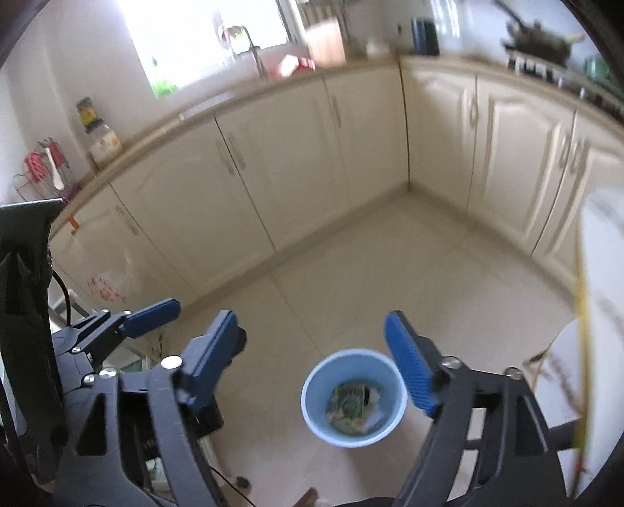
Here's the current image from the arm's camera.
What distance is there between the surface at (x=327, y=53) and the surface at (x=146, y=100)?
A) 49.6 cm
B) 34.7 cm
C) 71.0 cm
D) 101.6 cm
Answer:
D
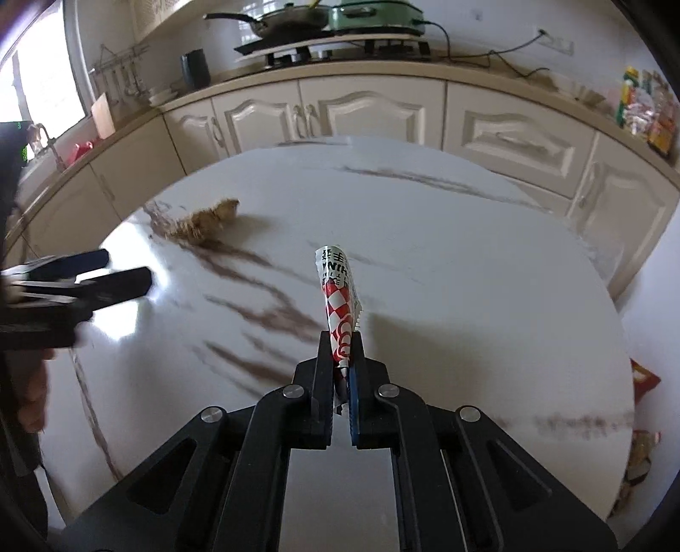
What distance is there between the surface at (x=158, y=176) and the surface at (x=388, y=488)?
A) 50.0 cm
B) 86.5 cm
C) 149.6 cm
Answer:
C
